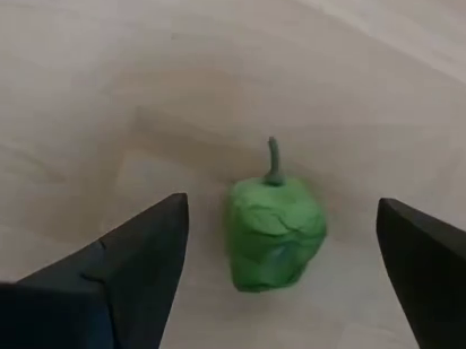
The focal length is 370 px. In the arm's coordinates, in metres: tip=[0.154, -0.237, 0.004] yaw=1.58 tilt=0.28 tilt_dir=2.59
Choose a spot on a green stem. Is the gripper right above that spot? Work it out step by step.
Green stem: at (272, 179)
Spot straight below the gripper: (288, 209)
Gap right in the image ≈ -0.004 m
Gap up in the image ≈ 0.008 m
Image right, in the arm's axes = (cos(yaw), sin(yaw)) = (cos(1.58), sin(1.58)) = (-0.009, 1.000)
Image up, in the arm's axes = (-sin(yaw), cos(yaw)) = (-1.000, -0.009)
Move = gap right × image right + gap up × image up = -0.004 × (-0.009, 1.000) + 0.008 × (-1.000, -0.009) = (-0.008, -0.004) m
Goal = tip + move = (0.154, -0.237) + (-0.008, -0.004) = (0.146, -0.241) m
Distance to move = √((-0.008)² + (-0.004)²) = 0.009 m
Lined up (within 0.02 m)? 0.009 < 0.02, so yes
